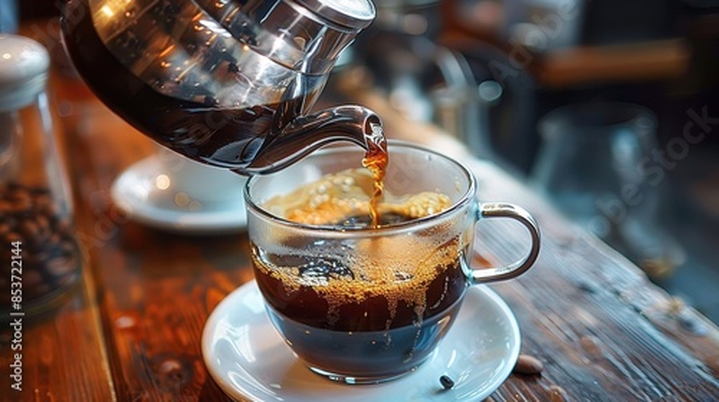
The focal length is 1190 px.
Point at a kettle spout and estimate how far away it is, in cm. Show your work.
Position in the image: (317, 137)
Edges: (237, 171), (378, 117)
Apparent size = √((378 − 237)² + (171 − 117)²) = 151 px
Real size ≈ 5.9 cm
Depth = focal length × real size ÷ apparent size = 1190 × 5.9 ÷ 151 = 46.5 cm
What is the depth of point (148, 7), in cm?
42.8
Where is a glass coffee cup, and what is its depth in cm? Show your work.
Position in the image: (365, 263)
Edges: (259, 286), (529, 217)
Apparent size = √((529 − 259)² + (286 − 217)²) = 279 px
Real size ≈ 10.9 cm
Depth = focal length × real size ÷ apparent size = 1190 × 10.9 ÷ 279 = 46.5 cm
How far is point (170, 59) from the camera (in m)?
0.430
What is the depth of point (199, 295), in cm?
56.2
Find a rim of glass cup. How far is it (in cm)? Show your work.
Position in the image: (380, 228)
Edges: (245, 203), (475, 185)
Apparent size = √((475 − 245)² + (203 − 185)²) = 231 px
Real size ≈ 9.0 cm
Depth = focal length × real size ÷ apparent size = 1190 × 9.0 ÷ 231 = 46.4 cm
